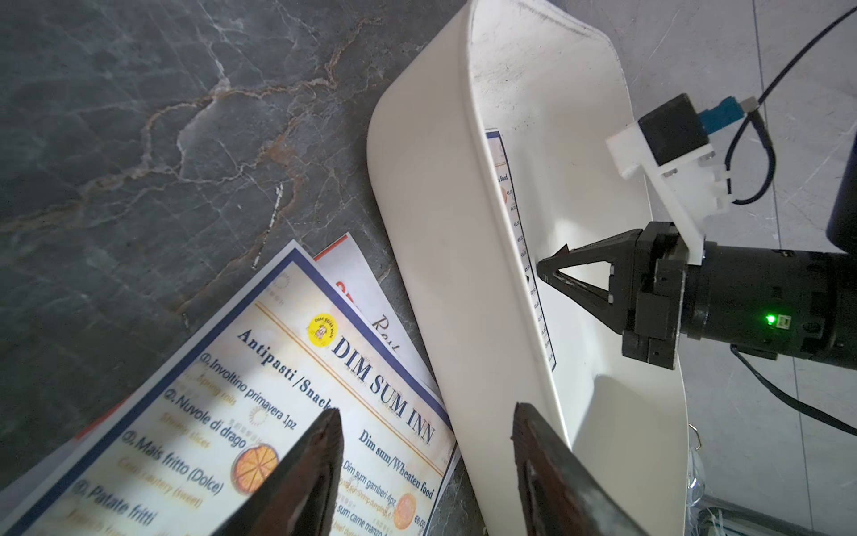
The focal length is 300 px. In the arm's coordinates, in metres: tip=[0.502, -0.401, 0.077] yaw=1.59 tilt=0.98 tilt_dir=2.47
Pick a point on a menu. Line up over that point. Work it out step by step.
Menu: at (287, 356)
Going straight down, the gripper lands at: (428, 425)
Offset right in the picture ≈ -0.028 m
Offset up in the picture ≈ 0.019 m
Picture right, in the arm's axes = (cos(yaw), sin(yaw)) = (cos(1.59), sin(1.59)) = (-0.019, 1.000)
Picture up, in the arm's axes = (-sin(yaw), cos(yaw)) = (-1.000, -0.019)
Move = offset right × picture right + offset up × picture up = -0.028 × (-0.019, 1.000) + 0.019 × (-1.000, -0.019) = (-0.018, -0.028) m
Goal = tip + move = (0.502, -0.401) + (-0.018, -0.028) = (0.484, -0.429) m
Length of the move = √((-0.018)² + (-0.028)²) = 0.033 m
Lined up already (within 0.02 m)? 0.033 ≥ 0.02, so no
